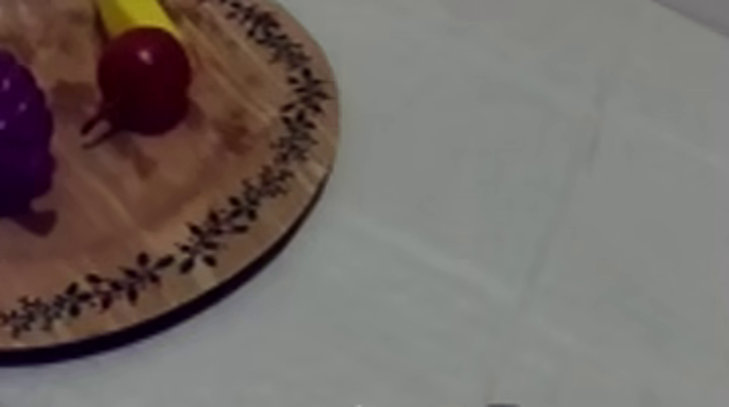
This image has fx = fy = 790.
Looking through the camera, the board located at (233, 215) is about 34 cm away.
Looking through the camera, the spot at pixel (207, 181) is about 36 cm away.
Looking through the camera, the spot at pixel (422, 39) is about 48 cm away.
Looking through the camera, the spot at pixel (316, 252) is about 35 cm away.
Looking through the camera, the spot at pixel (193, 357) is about 30 cm away.
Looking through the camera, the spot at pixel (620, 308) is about 34 cm away.
